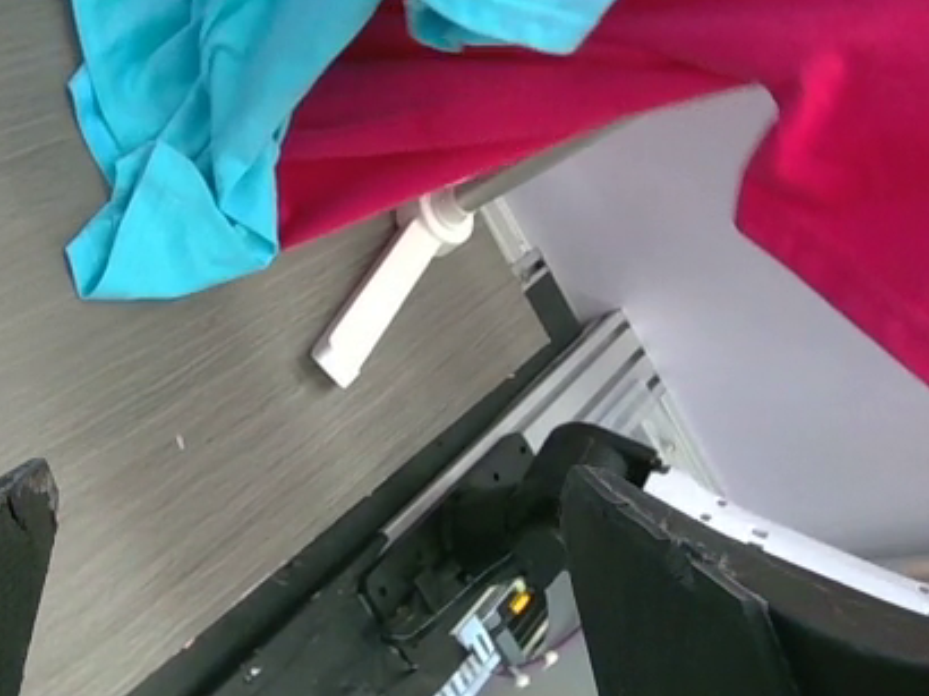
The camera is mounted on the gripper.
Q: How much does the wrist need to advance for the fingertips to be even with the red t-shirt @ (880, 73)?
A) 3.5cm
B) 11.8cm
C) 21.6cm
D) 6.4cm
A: C
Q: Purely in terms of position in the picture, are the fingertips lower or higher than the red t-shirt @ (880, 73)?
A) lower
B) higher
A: A
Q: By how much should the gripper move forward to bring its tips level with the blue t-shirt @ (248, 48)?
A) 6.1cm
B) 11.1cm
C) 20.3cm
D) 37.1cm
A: D
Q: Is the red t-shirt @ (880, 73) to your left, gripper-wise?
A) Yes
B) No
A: B
